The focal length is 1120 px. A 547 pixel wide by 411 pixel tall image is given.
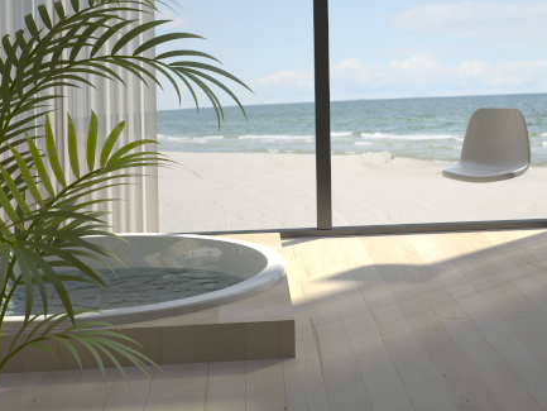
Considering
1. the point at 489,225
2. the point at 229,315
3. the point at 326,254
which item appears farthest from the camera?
the point at 489,225

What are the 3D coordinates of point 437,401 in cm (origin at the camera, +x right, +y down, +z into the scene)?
(48, 56, 329)

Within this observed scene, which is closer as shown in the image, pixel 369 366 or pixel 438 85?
pixel 369 366

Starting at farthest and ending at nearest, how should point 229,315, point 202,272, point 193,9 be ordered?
1. point 193,9
2. point 202,272
3. point 229,315

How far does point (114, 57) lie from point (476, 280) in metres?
2.94

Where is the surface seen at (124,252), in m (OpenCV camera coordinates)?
(-0.67, 0.20, 5.27)

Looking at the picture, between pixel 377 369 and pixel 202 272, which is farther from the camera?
pixel 202 272

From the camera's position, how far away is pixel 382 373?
3.58 m

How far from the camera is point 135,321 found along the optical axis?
12.6 ft

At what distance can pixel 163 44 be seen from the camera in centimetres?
1578

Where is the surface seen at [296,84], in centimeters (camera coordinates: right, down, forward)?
(32, -173, 1608)

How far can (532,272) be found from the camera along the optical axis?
193 inches

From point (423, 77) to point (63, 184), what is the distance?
14208 mm

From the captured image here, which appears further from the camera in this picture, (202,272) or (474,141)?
(474,141)

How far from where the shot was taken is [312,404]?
333 centimetres

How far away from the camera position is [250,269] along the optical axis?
486cm

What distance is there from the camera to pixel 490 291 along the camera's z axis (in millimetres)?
4593

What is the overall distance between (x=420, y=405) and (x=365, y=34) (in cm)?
1308

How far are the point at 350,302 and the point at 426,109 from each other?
38.9 feet

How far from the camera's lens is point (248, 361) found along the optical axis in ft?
12.4

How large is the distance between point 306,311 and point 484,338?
771 millimetres

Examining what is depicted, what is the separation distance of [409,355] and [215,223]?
1259 cm

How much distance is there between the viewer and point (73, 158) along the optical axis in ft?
6.82
